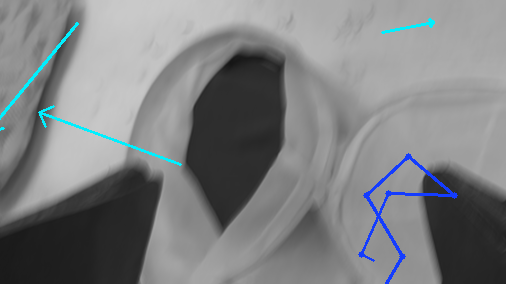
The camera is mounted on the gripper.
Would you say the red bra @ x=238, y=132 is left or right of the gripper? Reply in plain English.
Should be left.

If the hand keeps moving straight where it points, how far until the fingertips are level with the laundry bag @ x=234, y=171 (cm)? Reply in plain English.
Approx. 10.6cm.

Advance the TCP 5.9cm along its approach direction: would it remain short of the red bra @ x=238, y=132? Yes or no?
yes

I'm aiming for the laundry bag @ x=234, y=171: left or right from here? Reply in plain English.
Easy: left.

